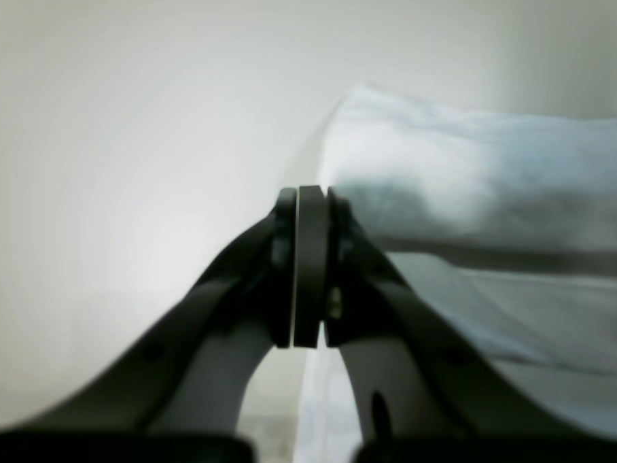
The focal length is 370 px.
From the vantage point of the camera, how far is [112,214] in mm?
234

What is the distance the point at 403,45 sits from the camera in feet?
0.709

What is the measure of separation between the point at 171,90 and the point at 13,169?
0.114 m

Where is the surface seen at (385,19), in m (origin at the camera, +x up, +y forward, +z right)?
(0.125, 0.216, 0.045)

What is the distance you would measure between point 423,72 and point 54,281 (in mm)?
263

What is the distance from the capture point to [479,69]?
21.4cm

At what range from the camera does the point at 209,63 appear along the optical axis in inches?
8.83

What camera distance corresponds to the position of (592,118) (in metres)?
0.209

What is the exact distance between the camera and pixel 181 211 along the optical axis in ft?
0.757

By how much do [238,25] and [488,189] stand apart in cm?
17.3

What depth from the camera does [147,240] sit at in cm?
23.3

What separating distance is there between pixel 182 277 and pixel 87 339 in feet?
0.251

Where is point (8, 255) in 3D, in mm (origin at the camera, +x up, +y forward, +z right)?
(-15, 238, -193)

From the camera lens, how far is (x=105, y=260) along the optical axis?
0.773 feet

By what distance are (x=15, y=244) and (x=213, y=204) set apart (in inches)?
5.19

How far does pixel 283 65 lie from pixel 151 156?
98mm

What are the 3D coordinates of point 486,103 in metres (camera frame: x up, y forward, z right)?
(0.075, 0.214, 0.104)

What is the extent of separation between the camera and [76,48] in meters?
0.228
